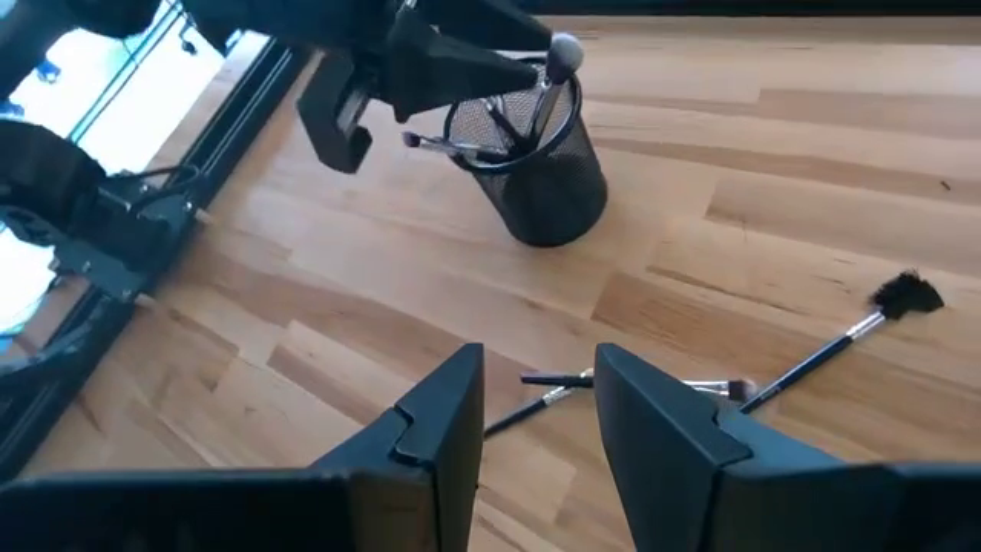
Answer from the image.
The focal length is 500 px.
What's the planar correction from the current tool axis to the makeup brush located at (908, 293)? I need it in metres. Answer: 0.206 m to the right, then 0.045 m down
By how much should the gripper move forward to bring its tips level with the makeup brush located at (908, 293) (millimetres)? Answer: approximately 148 mm
